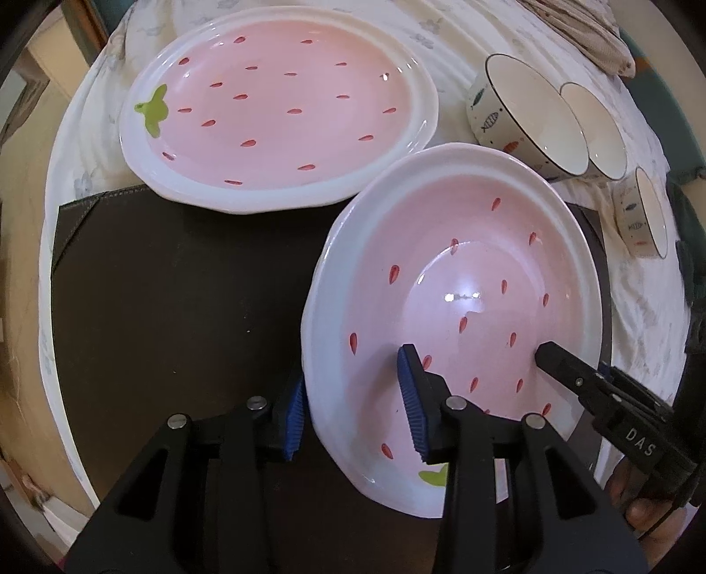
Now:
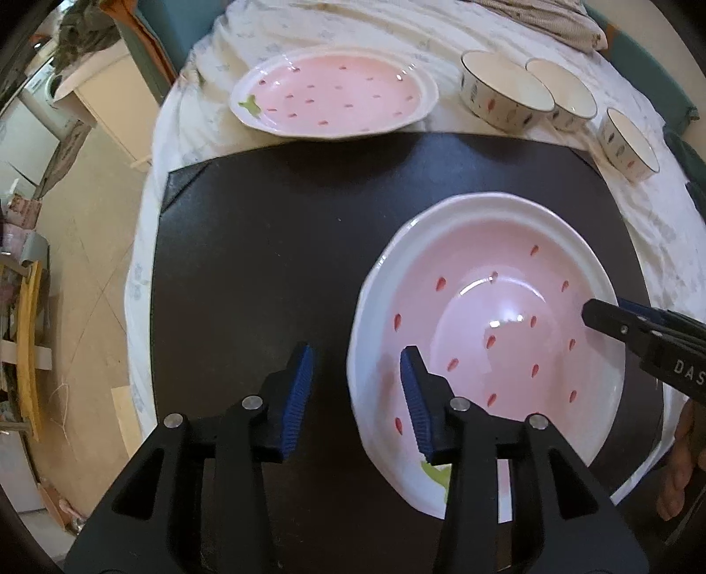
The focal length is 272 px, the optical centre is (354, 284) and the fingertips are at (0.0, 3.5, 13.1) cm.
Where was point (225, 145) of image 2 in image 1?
[115, 173]
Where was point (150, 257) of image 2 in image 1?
[49, 323]
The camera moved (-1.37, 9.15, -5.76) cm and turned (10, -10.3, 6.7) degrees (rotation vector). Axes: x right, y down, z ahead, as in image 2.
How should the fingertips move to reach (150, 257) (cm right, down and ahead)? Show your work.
Same point in image 1: (49, 323)
Lens distortion: too large to triangulate
Depth ≈ 16.7 cm
Right of the camera ≈ -15.9 cm
Down from the camera ≈ -2.0 cm
From the fingertips = (right, down, depth) − fingertips = (-15.9, -2.0, 16.7) − (0.0, 3.5, 13.1) = (-15.9, -5.5, 3.6) cm
Is that point where the fingertips would close? no
